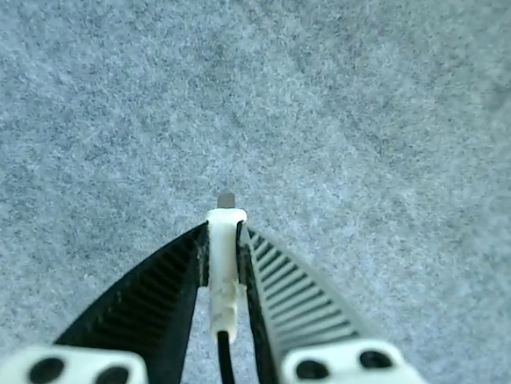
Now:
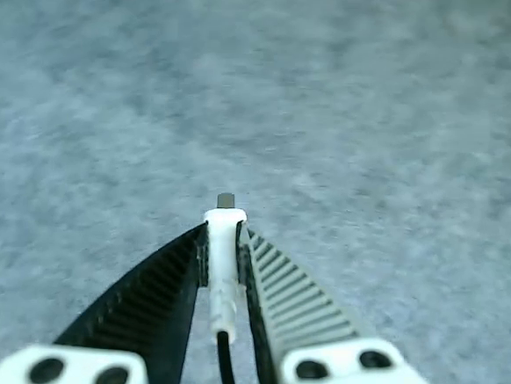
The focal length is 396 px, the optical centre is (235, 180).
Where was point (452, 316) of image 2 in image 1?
[456, 352]
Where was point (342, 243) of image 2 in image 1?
[408, 261]
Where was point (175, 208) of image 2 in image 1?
[282, 171]
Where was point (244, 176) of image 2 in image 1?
[361, 168]
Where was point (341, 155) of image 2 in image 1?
[453, 186]
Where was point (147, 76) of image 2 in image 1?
[329, 36]
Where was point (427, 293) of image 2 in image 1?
[448, 327]
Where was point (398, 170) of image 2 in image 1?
[488, 218]
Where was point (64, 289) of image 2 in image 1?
[132, 204]
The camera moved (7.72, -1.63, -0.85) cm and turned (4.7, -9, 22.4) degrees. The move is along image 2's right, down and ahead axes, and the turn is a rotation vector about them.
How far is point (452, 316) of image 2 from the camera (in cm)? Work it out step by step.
Match in image 1: (456, 352)
Lens distortion: small
Without the rotation = (456, 352) rotated by (-4.7, 9, -22.4) degrees = (621, 288)
Shift in x = 621 − 452 = 169 px
Pixels from centre = 621 − 235 = 386 px
Depth = (focal length × move right − pixels from centre × move ahead) / shift = (396 × 7.72 − 386 × (-0.85)) / 169 = (3057.12 − (-328.1)) / 169 = 3385.22 / 169 = 20.0 cm
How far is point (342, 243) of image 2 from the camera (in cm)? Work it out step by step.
Match in image 1: (408, 261)
Lens distortion: small
Without the rotation = (408, 261) rotated by (-4.7, 9, -22.4) degrees = (517, 210)
Shift in x = 517 − 342 = 175 px
Pixels from centre = 517 − 235 = 282 px
Depth = (focal length × move right − pixels from centre × move ahead) / shift = (396 × 7.72 − 282 × (-0.85)) / 175 = (3057.12 − (-239.7)) / 175 = 3296.82 / 175 = 18.8 cm
